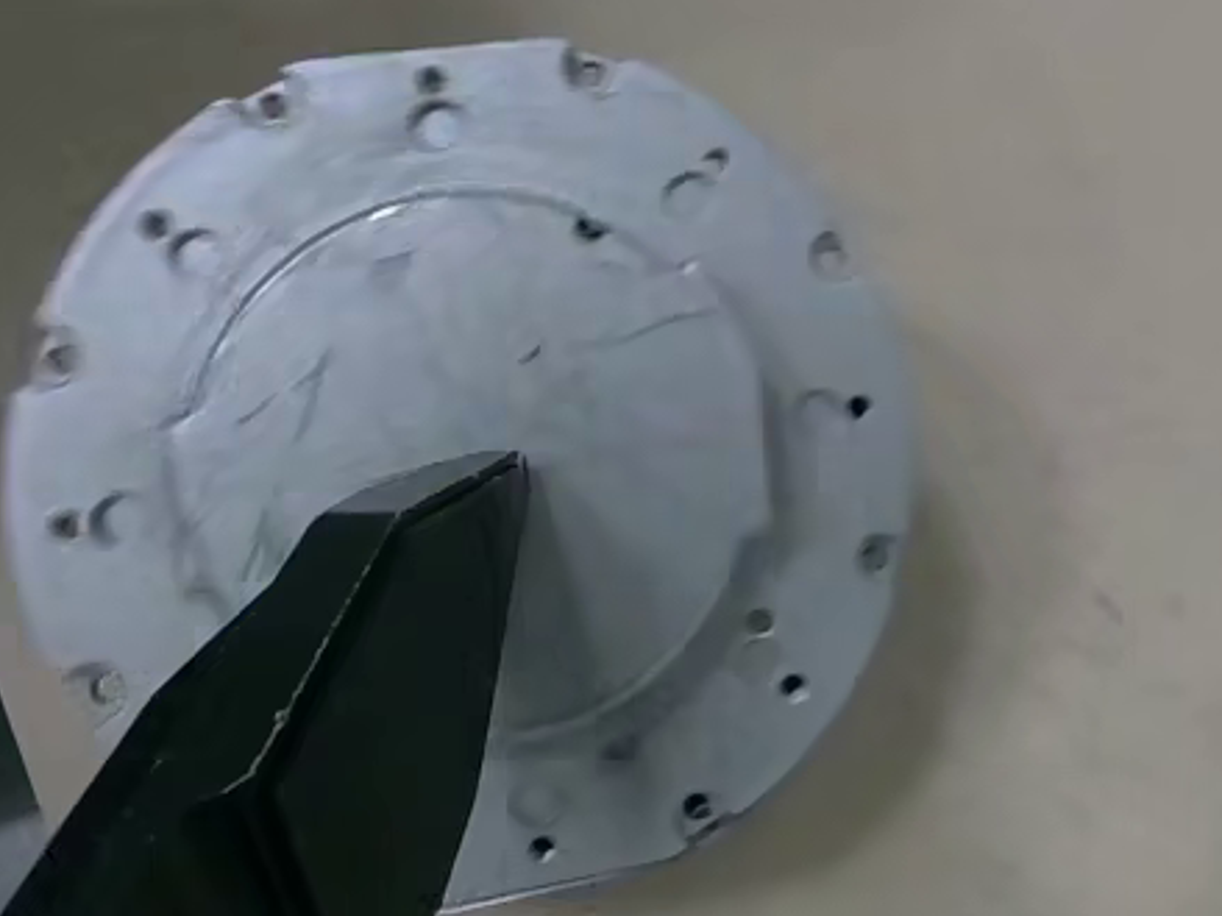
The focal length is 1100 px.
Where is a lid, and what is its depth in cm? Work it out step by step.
Location: (466, 388)
Edges: (60, 272), (880, 633)
Apparent size = sqrt((880 - 60)**2 + (633 - 272)**2) = 896 px
True size ~ 8.8 cm
Distance = focal length * true size / apparent size = 1100 * 8.8 / 896 = 10.8 cm
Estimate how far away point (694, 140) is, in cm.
10.5
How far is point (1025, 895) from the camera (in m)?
0.14
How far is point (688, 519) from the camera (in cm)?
9.9
